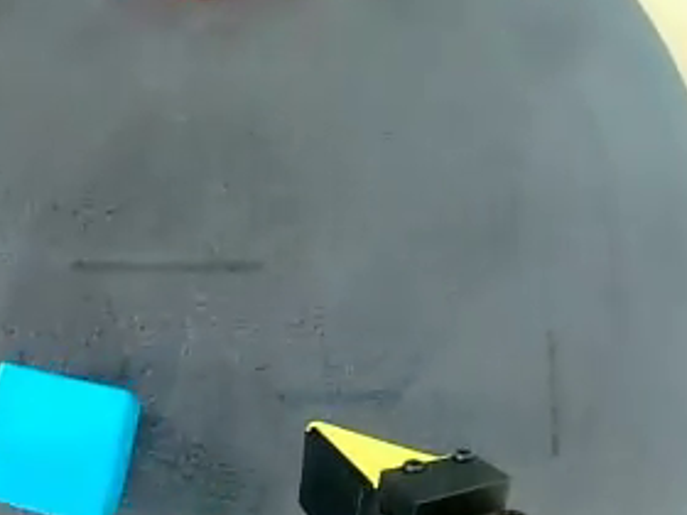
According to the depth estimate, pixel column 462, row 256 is 6.5 inches from the camera.
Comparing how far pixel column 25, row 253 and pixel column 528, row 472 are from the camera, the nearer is pixel column 25, row 253.
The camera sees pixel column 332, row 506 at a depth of 3.9 inches.
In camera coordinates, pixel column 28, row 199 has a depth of 5.1 inches.
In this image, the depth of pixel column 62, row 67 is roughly 5.9 inches.
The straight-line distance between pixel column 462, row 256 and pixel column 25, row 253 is 5.2 inches.
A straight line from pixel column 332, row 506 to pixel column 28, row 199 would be 4.7 inches long.
